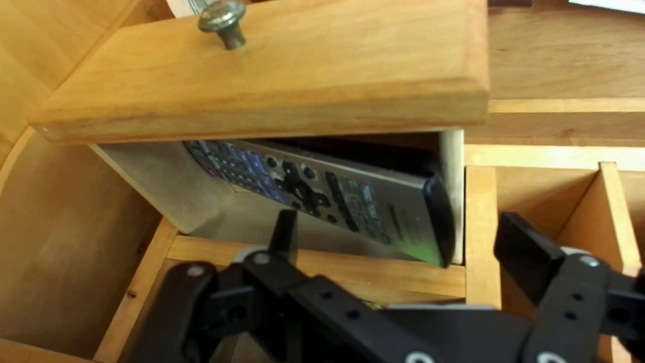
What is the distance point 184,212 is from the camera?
258 millimetres

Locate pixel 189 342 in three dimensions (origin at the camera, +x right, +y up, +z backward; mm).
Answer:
(-30, -36, -82)

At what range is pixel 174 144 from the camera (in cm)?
24.3

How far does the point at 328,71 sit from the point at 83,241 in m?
0.281

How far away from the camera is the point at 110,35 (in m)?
0.334

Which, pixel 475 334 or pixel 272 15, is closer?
pixel 475 334

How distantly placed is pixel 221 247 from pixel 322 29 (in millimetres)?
161

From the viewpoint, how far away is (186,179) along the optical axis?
0.256 metres

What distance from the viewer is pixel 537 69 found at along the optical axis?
13.70 inches

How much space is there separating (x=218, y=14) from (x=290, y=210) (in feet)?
0.272

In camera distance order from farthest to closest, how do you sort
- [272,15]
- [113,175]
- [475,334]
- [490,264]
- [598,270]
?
[113,175]
[490,264]
[272,15]
[598,270]
[475,334]

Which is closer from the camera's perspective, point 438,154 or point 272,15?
point 438,154

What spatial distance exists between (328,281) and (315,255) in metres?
0.135

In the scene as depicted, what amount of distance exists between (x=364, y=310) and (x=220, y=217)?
0.220m

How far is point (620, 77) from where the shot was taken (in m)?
0.337

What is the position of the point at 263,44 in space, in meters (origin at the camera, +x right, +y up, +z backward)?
(-0.026, 0.058, -0.155)

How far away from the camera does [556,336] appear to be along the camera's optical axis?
0.076 m

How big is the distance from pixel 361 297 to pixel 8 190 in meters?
0.248

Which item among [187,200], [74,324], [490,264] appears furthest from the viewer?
[74,324]

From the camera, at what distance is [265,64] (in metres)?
0.145

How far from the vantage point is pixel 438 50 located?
0.120 meters

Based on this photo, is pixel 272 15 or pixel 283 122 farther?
pixel 272 15

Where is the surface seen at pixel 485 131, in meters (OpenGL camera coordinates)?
(0.169, 0.054, -0.392)
